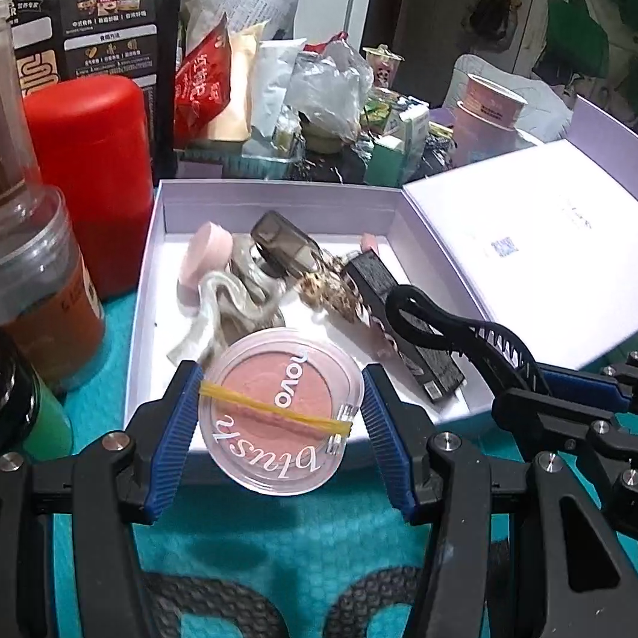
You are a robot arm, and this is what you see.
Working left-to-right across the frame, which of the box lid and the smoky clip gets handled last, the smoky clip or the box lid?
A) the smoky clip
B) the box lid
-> B) the box lid
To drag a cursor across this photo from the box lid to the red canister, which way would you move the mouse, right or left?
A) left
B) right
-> A) left
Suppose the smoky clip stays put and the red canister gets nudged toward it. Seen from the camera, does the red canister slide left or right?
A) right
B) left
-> A) right
